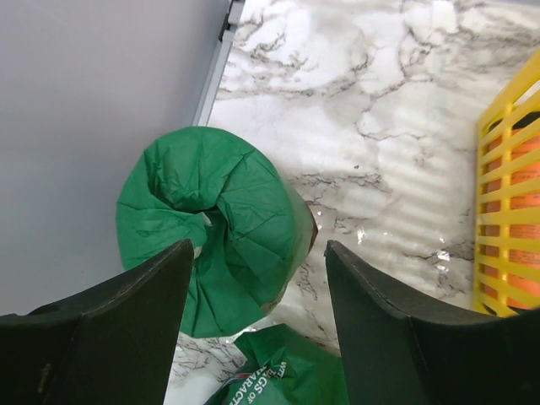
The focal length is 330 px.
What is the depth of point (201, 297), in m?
0.18
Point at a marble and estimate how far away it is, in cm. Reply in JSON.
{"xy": [363, 96], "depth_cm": 28.2}
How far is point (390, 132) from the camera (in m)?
0.28
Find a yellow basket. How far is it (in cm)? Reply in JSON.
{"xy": [507, 249], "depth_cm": 19.6}
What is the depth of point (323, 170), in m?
0.29
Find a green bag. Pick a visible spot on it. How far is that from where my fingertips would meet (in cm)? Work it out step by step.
Where the fingertips would meet: at (258, 248), depth: about 14.9 cm
Green bag: at (201, 186), depth: about 18.3 cm
Ahead = object depth - fingertip depth = 18.3 - 14.9 = 3.4 cm
Right of the fingertips: about -3.3 cm
Down from the fingertips: about -3.0 cm
Straight-line distance = sqrt(ahead^2 + right^2 + down^2) = sqrt(3.4^2 + (-3.3)^2 + (-3.0)^2) = 5.6 cm
